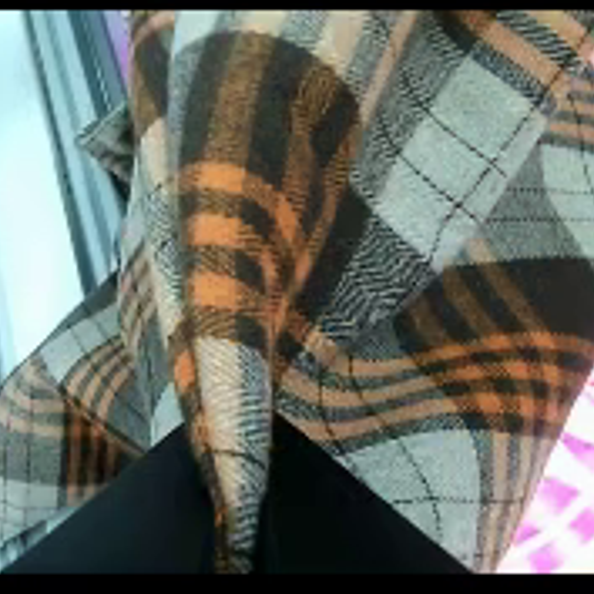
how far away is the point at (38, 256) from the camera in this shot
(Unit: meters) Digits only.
0.606
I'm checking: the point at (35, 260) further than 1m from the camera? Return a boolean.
False
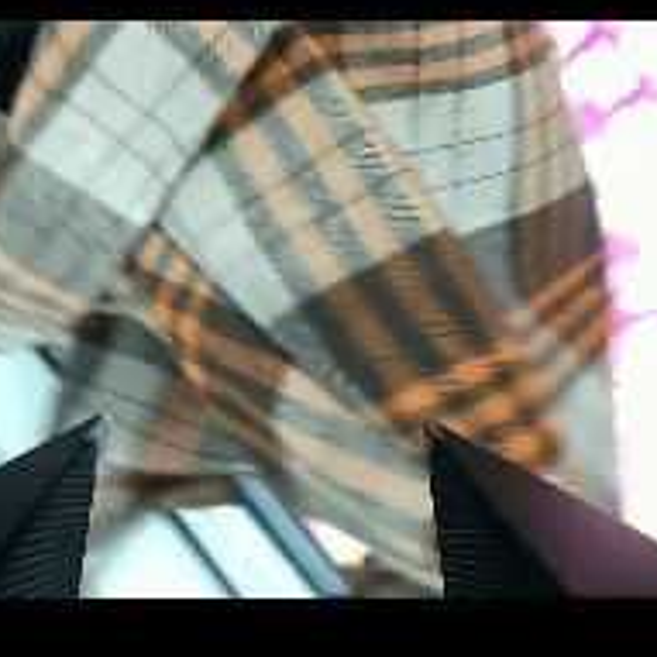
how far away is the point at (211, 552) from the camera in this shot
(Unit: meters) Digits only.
0.512
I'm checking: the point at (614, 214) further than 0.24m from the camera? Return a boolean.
True
